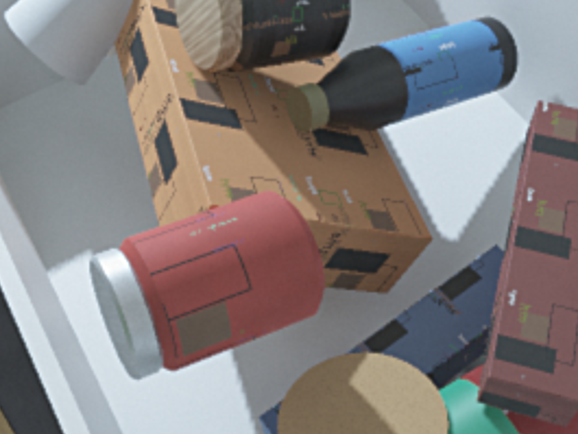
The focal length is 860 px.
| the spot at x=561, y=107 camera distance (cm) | 54.0 |
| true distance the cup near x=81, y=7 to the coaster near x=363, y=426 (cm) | 35.0 |
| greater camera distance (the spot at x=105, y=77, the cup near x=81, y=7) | spot at x=105, y=77 |
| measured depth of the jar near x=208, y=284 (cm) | 40.9 |
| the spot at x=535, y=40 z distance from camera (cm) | 61.5 |
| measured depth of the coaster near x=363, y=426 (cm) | 46.1 |
